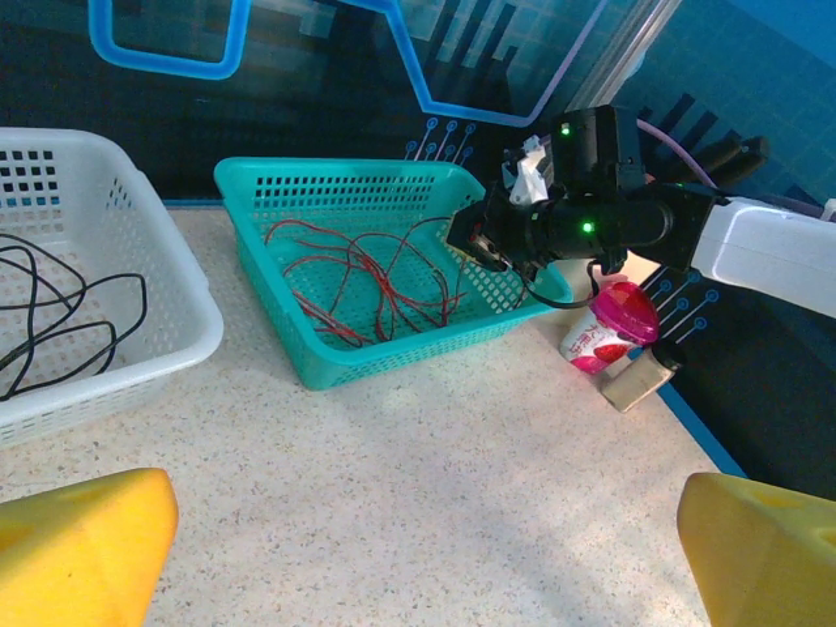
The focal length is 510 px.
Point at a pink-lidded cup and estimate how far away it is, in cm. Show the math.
Pixel: (619, 323)
Edge pixels: (584, 371), (644, 294)
Size in pixels = sqrt((644 - 584)^2 + (371 - 294)^2) = 98 px
Real size: about 12.6 cm
Depth = focal length * real size / size in pixels = 510 * 12.6 / 98 = 65.6 cm
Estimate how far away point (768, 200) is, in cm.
63.8
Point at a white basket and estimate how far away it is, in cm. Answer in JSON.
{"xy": [73, 195], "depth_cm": 45.6}
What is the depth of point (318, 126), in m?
0.62
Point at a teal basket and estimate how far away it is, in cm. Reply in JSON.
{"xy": [353, 199], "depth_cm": 62.4}
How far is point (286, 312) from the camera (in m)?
0.40
